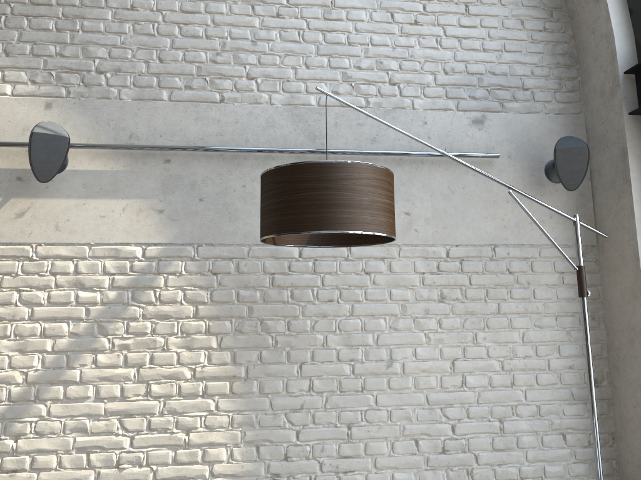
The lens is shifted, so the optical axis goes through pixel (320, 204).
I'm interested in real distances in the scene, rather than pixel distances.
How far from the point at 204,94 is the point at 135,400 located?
5.38ft

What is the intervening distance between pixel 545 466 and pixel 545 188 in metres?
1.52

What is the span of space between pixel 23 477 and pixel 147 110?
75.0 inches

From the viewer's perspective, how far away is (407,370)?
2.94m

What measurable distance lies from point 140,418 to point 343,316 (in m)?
1.13

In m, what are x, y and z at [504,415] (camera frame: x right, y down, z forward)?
(0.98, 1.13, 2.96)

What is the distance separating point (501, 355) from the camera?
3.01m

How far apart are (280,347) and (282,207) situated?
3.58 ft

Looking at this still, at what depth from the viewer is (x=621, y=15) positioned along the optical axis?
10.1 feet

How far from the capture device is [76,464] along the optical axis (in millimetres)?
2669

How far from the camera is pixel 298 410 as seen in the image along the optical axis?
2.84 metres

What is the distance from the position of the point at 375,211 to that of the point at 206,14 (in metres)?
1.77

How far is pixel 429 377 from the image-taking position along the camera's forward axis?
294 cm

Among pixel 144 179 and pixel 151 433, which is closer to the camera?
pixel 151 433

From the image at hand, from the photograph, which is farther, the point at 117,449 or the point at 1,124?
the point at 1,124

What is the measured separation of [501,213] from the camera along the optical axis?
3.16m

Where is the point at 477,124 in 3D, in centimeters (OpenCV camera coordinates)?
(92, -47, 323)

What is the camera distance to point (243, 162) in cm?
302

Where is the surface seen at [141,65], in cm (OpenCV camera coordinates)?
(-99, -77, 305)

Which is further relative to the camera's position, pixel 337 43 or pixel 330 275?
pixel 337 43

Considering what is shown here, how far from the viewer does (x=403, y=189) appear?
311 centimetres
